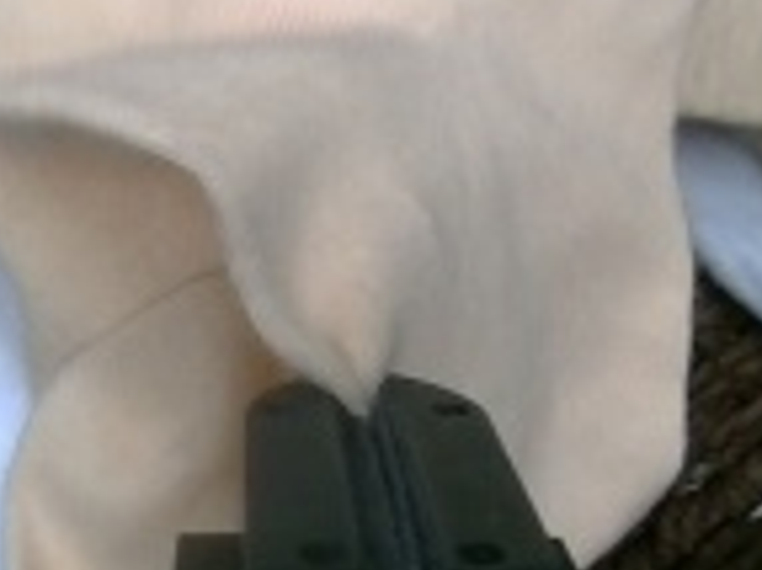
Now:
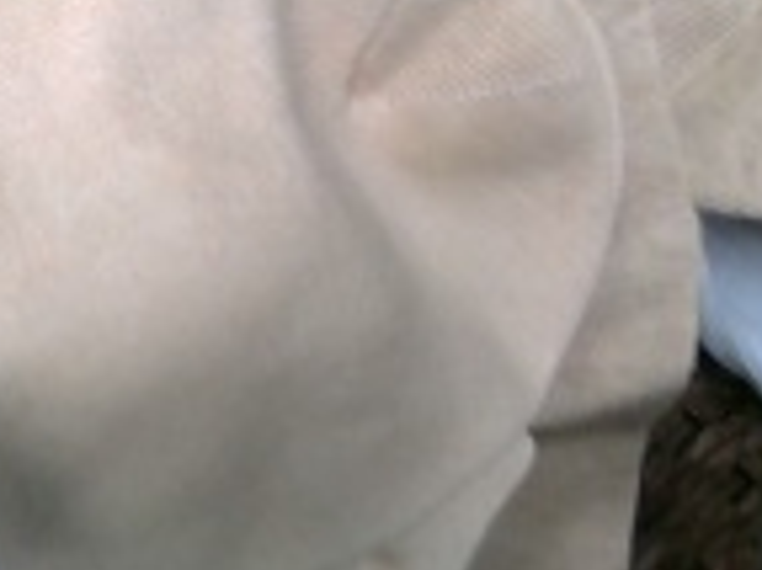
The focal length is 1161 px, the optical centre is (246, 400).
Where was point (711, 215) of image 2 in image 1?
[677, 119]
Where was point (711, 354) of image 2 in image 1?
hidden
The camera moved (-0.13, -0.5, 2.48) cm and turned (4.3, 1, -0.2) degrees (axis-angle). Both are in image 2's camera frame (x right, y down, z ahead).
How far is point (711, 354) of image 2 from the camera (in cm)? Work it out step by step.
In image 1: hidden, so can't triangulate
Depth by eye ≈ 17.1 cm
